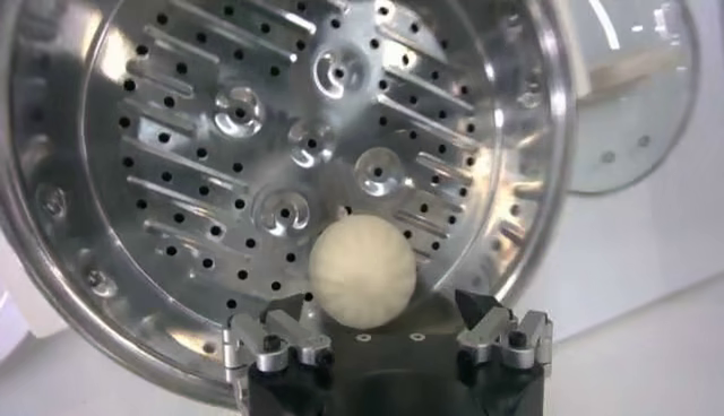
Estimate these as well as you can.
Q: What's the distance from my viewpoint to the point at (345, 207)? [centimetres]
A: 26.4
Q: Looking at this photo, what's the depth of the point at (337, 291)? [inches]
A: 9.8
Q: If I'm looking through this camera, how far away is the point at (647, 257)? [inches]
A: 19.6
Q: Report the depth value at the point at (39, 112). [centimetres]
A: 19.1
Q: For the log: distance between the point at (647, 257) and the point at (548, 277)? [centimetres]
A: 15.2
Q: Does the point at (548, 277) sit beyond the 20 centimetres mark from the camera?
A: yep
